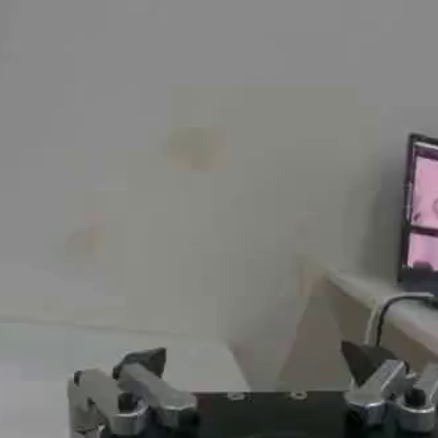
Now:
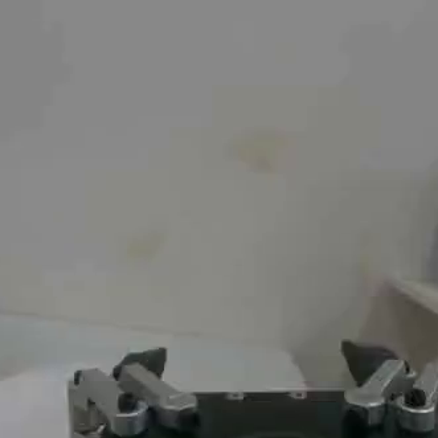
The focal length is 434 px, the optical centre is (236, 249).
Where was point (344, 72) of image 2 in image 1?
[277, 69]
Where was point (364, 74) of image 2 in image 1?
[296, 72]
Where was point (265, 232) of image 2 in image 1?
[202, 227]
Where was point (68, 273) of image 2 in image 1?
[0, 272]
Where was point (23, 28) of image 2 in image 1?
out of view
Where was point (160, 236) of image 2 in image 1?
[96, 232]
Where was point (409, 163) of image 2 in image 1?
[342, 159]
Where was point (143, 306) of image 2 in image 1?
[80, 303]
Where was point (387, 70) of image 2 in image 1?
[318, 68]
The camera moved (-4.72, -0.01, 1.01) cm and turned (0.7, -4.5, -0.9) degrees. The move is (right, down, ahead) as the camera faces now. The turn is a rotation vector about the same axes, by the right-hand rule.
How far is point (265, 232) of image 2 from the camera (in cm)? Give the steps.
Same point in image 1: (202, 227)
Lens distortion: small
With the camera's turn undone = (202, 227) rotated by (-0.7, 4.5, 0.9) degrees = (236, 232)
Shift in x = 236 - 265 = -29 px
Pixels from centre = 236 - 236 = 0 px
Depth = (focal length * move right - pixels from centre * move ahead) / shift = (434 * (-4.72) - 0 * 1.01) / (-29) = (-2048.48 - 0) / (-29) = -2048.48 / (-29) = 70.6 cm
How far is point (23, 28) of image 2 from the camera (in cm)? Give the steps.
Same point in image 1: out of view, so can't triangulate
Estimated depth: about 60.4 cm
